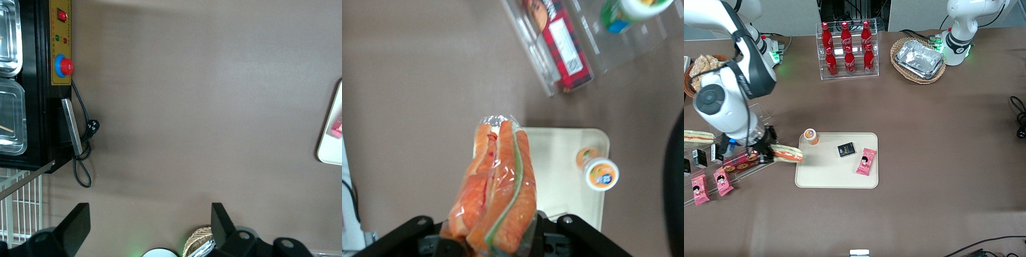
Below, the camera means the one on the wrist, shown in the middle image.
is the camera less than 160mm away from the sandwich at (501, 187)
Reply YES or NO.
YES.
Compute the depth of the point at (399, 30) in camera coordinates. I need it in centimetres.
About 40.3cm.
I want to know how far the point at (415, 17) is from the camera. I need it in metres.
About 0.396m.
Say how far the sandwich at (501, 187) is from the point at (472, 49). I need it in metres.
About 0.354m.
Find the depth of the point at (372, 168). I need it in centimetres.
About 46.1cm.
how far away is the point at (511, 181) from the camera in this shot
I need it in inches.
About 4.4in.
